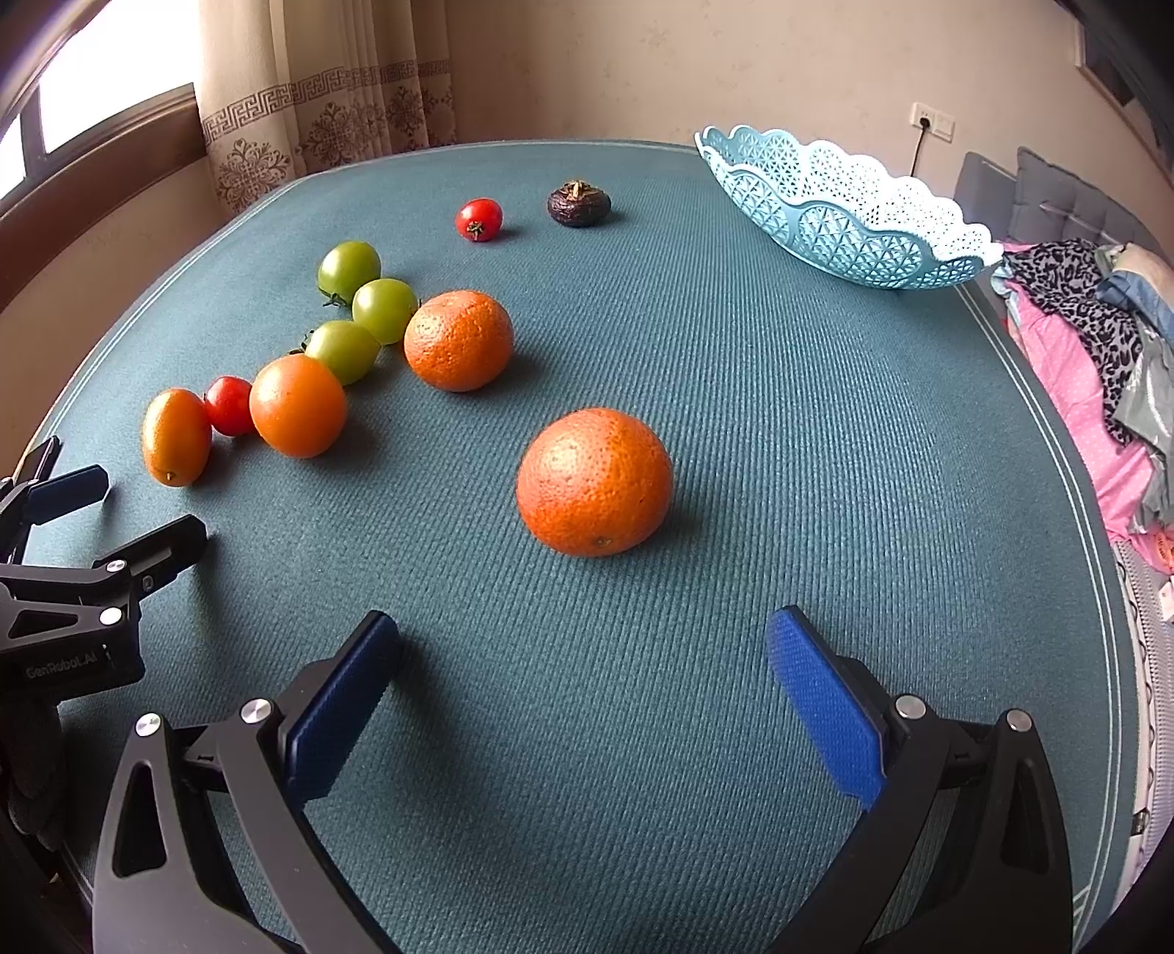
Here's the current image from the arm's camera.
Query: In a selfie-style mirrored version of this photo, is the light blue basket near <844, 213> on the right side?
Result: No.
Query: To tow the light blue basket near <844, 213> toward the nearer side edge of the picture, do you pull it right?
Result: Yes.
